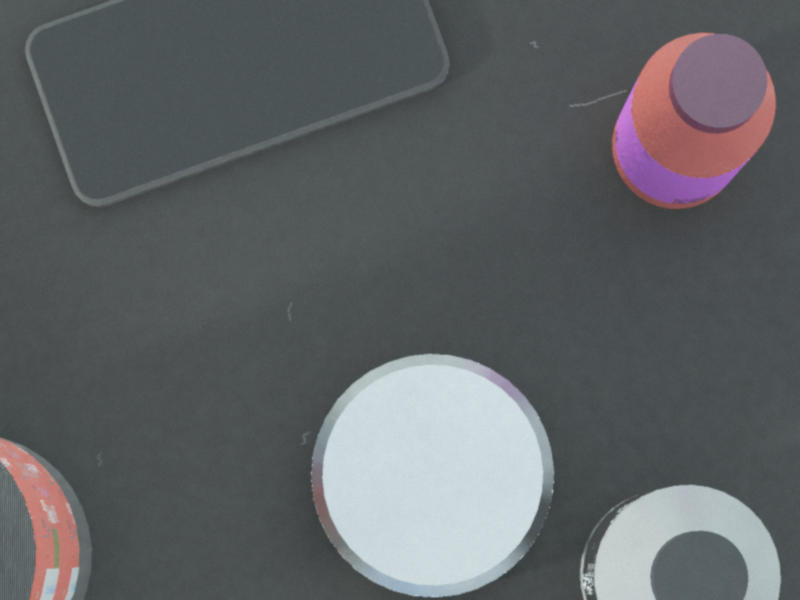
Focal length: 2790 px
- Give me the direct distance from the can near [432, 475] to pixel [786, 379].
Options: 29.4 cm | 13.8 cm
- 13.8 cm
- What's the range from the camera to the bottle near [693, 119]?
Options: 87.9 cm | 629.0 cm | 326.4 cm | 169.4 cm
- 87.9 cm
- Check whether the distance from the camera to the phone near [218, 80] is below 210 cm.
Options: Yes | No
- Yes
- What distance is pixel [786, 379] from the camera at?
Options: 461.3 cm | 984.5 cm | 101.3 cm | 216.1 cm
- 101.3 cm
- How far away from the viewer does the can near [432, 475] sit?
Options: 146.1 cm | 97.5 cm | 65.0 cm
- 97.5 cm
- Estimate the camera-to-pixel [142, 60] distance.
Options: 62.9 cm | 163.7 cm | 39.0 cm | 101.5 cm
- 101.5 cm
